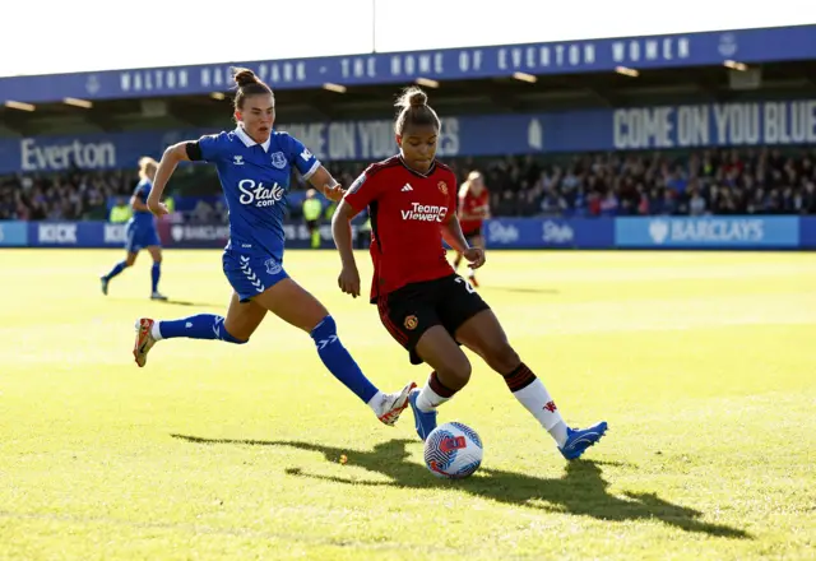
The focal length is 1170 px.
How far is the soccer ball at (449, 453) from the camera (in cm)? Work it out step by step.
Edges: (423, 450), (483, 450)
Physical span ≈ 29.3 cm
Apparent span = 483 - 423 = 60 px
Distance = focal length * physical span / apparent span = 1170 * 29.3 / 60 = 571.4 cm
